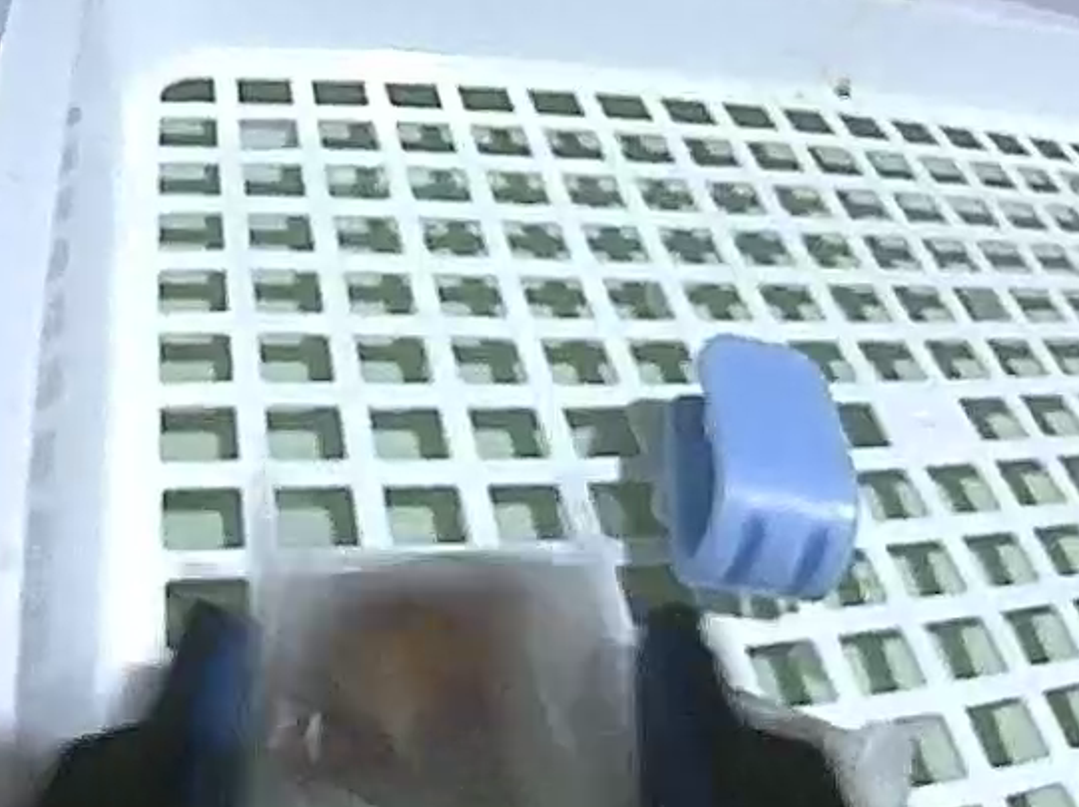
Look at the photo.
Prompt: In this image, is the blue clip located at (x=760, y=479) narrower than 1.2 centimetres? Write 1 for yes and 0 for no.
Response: 0

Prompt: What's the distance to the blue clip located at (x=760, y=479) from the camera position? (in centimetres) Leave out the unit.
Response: 15.4

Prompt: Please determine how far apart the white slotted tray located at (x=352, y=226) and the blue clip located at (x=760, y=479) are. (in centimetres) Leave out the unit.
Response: 9.4

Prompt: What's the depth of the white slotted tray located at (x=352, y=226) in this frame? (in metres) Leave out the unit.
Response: 0.218

